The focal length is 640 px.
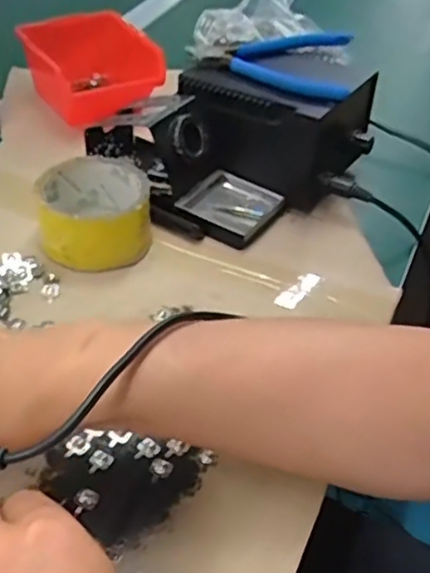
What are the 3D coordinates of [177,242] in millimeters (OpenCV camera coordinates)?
(-31, -35, 525)

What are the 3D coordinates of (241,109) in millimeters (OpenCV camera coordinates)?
(21, -142, 546)

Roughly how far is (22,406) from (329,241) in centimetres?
33.2

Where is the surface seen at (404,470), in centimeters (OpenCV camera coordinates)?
(9.6, 9.3, 32.3)

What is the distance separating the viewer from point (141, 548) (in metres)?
0.329

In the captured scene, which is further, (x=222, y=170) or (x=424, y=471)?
(x=222, y=170)

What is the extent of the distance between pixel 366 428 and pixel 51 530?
159mm

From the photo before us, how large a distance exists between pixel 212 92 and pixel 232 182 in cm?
7.6

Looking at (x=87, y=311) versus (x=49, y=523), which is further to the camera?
(x=87, y=311)

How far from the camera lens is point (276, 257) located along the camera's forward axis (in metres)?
0.524

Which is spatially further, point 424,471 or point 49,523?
point 424,471

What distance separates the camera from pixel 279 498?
357mm

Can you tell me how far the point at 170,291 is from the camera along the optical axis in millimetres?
483

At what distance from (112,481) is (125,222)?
0.201m

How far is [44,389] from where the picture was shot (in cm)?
29.0

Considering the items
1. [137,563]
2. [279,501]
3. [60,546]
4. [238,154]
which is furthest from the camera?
[238,154]

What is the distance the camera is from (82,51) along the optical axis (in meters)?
0.731

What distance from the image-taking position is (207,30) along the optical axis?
79.2cm

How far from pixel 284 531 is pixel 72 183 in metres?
0.327

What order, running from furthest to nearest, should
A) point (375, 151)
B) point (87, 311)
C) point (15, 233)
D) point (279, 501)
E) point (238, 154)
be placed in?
point (375, 151) > point (238, 154) > point (15, 233) > point (87, 311) > point (279, 501)

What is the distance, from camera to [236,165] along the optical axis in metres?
0.574

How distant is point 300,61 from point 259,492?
422 mm

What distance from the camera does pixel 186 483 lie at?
1.185 feet
